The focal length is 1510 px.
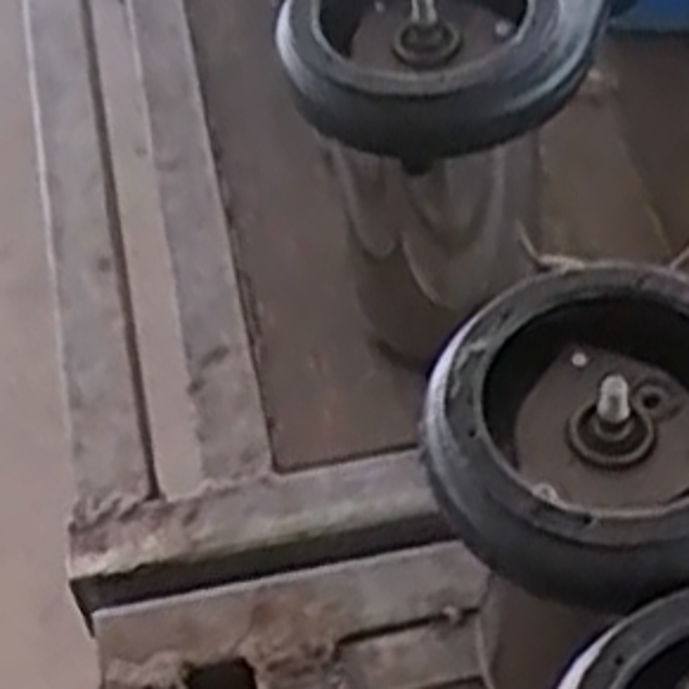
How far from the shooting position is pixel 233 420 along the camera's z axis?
728 millimetres

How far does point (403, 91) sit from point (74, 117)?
38.1 centimetres

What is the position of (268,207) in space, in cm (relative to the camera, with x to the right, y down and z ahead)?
(-4.2, -7.7, 85.2)

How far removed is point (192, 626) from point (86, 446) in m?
0.108

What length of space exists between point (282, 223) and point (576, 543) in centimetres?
41.5

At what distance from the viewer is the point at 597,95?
2.851ft

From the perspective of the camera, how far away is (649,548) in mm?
454

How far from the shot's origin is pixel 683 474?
0.490 m

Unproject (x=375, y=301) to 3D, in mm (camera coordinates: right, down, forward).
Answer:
(16, -21, 761)

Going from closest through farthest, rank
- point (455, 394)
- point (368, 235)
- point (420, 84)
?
1. point (455, 394)
2. point (420, 84)
3. point (368, 235)

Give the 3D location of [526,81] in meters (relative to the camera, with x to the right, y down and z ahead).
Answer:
(0.073, -0.105, 0.608)

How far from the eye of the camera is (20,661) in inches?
63.59

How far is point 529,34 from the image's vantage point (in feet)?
2.042

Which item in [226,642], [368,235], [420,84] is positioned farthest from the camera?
[368,235]

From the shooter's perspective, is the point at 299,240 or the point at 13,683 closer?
the point at 299,240

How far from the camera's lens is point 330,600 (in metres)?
0.653

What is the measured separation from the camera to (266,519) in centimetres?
68.8

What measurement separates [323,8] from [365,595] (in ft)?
0.828

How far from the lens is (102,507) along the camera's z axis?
2.269ft

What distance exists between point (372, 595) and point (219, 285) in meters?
0.217

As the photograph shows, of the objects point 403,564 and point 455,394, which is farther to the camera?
point 403,564

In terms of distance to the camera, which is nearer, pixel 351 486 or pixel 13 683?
pixel 351 486

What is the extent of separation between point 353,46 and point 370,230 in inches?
4.13
